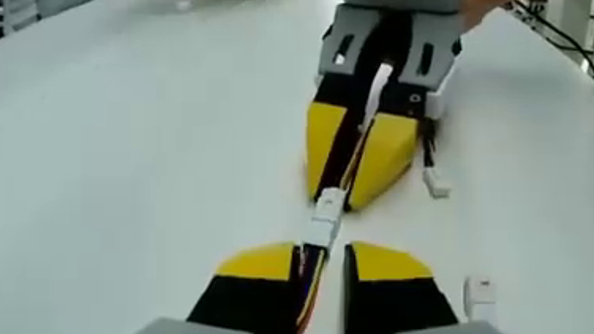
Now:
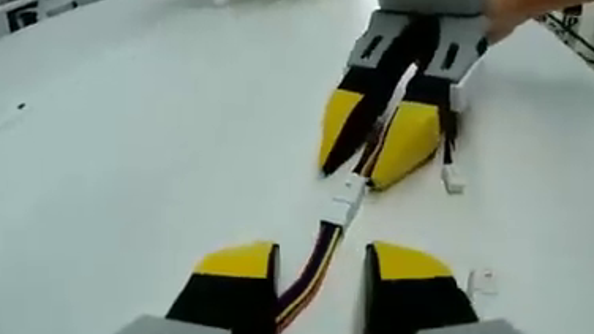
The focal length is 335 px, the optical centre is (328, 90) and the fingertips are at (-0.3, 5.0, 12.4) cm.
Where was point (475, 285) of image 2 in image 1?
[472, 295]
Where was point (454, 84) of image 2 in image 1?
[431, 92]
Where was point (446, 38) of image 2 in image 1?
[419, 38]
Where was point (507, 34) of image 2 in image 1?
[476, 23]
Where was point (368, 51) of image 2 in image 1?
[340, 53]
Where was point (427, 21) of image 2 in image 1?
[398, 17]
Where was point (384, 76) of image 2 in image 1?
[361, 84]
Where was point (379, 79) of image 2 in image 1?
[358, 89]
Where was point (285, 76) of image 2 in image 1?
[253, 81]
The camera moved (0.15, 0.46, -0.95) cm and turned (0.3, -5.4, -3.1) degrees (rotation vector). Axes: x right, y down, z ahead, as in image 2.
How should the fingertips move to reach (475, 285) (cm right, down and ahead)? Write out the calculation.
In image 1: (472, 295)
Lens distortion: too large to triangulate
Estimated depth ≈ 10.8 cm
Right of the camera ≈ 5.9 cm
Down from the camera ≈ 7.8 cm
From the fingertips = (right, down, depth) − fingertips = (5.9, 7.8, 10.8) − (-0.3, 5.0, 12.4) = (6.2, 2.8, -1.6) cm
Between the fingers? no
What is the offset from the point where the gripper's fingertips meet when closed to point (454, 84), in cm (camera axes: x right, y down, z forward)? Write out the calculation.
In image 1: (431, 92)
Lens distortion: too large to triangulate
Estimated depth ≈ 17.5 cm
Right of the camera ≈ 6.9 cm
Down from the camera ≈ -0.3 cm
From the fingertips = (right, down, depth) − fingertips = (6.9, -0.3, 17.5) − (-0.3, 5.0, 12.4) = (7.2, -5.3, 5.1) cm
Between the fingers? no
